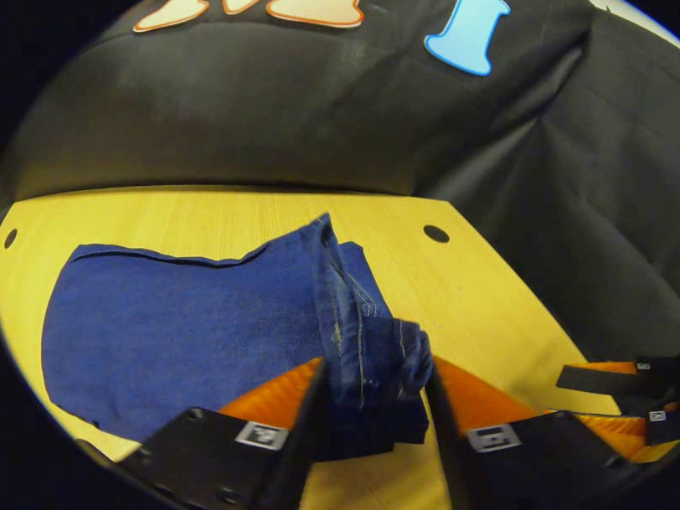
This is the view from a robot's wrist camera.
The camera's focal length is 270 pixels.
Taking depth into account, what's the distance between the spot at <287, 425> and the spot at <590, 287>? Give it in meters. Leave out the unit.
0.665
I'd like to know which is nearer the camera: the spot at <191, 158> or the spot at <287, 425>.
spot at <287, 425>
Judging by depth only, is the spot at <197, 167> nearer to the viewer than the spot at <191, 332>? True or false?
False
